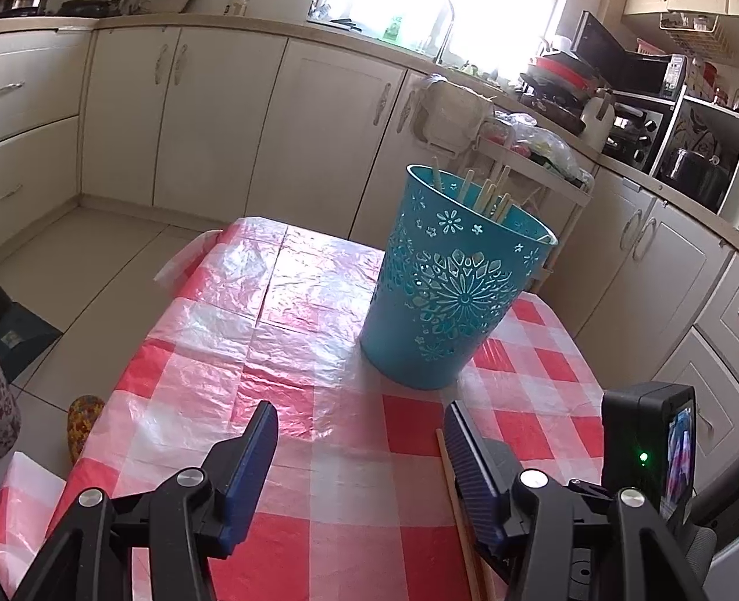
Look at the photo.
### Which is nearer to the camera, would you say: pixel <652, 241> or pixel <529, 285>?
Pixel <652, 241>.

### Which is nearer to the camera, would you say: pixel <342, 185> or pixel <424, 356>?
Pixel <424, 356>.

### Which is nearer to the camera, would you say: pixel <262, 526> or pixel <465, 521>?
Pixel <262, 526>.

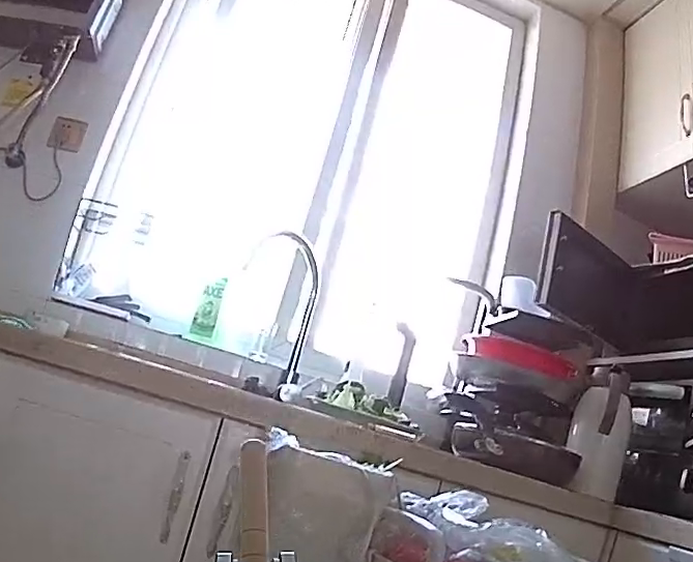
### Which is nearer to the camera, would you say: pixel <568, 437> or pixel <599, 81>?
Pixel <568, 437>.

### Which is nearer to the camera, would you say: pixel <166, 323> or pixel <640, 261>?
Pixel <166, 323>.

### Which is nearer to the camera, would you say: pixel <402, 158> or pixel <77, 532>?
Pixel <77, 532>.

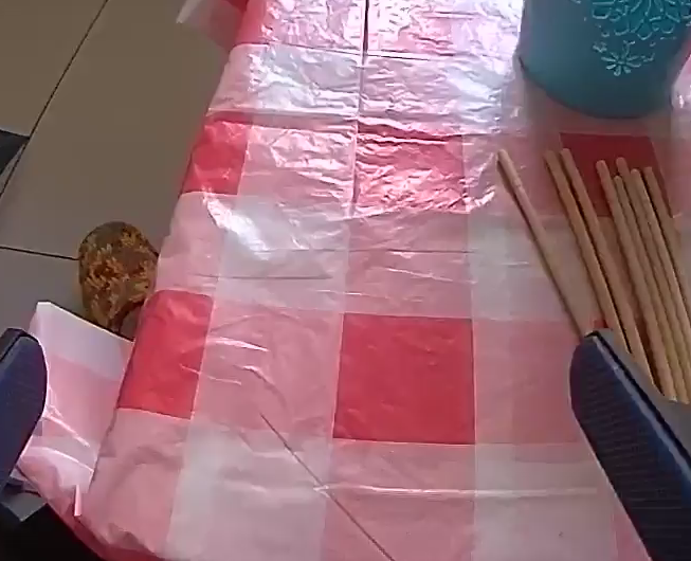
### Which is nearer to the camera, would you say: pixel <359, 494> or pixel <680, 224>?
Pixel <359, 494>.

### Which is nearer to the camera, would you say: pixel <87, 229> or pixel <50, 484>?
Pixel <50, 484>.

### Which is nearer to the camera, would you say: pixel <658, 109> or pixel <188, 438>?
Pixel <188, 438>.

